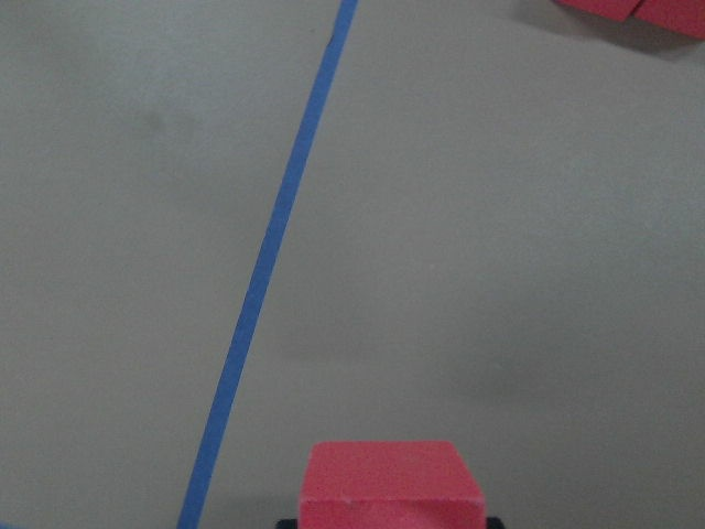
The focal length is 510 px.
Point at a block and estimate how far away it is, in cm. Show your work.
Position in the image: (360, 484)
Opposite edges: (303, 484), (477, 484)
Size in the image = 477 − 303 = 174 px
Real size ≈ 5.1 cm
Distance from the camera = focal length × real size / size in the image = 510 × 5.1 / 174 = 14.9 cm
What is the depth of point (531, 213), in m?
0.30
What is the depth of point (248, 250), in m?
0.29
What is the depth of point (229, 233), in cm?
29.2
